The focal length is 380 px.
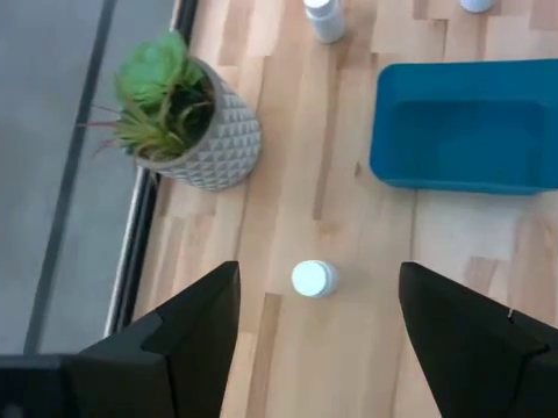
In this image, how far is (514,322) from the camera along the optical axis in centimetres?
6.8

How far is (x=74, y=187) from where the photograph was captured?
1717 millimetres

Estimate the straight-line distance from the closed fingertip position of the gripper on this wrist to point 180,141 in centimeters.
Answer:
30.7

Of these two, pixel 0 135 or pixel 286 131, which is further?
pixel 0 135

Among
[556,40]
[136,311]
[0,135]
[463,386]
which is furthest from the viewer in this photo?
[0,135]

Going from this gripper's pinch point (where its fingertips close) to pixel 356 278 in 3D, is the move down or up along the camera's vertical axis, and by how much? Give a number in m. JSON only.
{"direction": "down", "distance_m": 0.060}

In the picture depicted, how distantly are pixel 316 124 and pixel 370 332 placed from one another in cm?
26.2

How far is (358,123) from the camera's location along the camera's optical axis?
468 mm

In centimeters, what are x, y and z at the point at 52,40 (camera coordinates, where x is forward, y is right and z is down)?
(194.4, -116.0, -86.8)

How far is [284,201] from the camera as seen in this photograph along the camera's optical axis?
1.578 feet

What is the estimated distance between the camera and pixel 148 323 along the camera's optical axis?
2.68 inches

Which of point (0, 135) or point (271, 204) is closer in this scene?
point (271, 204)

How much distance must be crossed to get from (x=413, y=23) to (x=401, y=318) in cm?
36.1

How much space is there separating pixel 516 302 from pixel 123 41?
1934 mm

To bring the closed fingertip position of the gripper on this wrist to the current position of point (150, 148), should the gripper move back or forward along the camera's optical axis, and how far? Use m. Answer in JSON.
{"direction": "forward", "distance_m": 0.276}

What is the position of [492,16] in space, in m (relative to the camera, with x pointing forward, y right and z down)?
(0.440, 0.253, -0.229)

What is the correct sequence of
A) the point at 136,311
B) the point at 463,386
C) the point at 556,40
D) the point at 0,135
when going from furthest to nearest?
the point at 0,135, the point at 136,311, the point at 556,40, the point at 463,386

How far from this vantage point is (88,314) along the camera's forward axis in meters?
1.577

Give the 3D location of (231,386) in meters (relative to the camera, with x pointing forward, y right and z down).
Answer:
(0.459, -0.058, 0.218)

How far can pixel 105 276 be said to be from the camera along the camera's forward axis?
158.2cm

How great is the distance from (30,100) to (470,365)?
2.320 metres

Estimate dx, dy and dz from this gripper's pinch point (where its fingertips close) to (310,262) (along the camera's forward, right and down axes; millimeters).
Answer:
(278, 21, 36)

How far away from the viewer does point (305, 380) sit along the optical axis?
43.4cm

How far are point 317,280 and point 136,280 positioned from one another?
0.926ft

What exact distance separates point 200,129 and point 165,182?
173 millimetres

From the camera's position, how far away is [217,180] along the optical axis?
465mm
